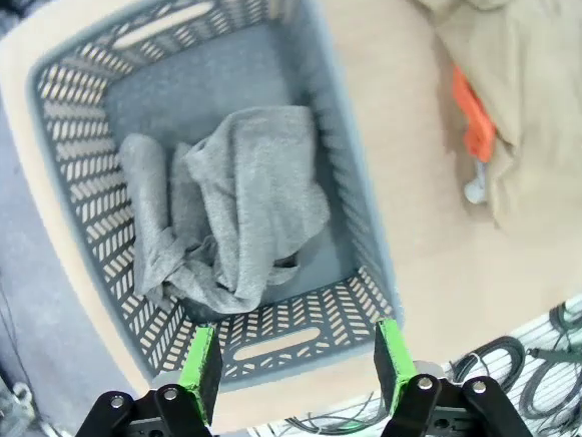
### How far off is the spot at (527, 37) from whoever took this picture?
25.1cm

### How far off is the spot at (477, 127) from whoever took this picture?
30.5cm

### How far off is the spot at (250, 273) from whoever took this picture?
28.2cm

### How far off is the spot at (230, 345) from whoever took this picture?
33.9cm

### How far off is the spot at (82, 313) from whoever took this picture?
137.7cm

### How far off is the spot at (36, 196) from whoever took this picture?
35.6cm

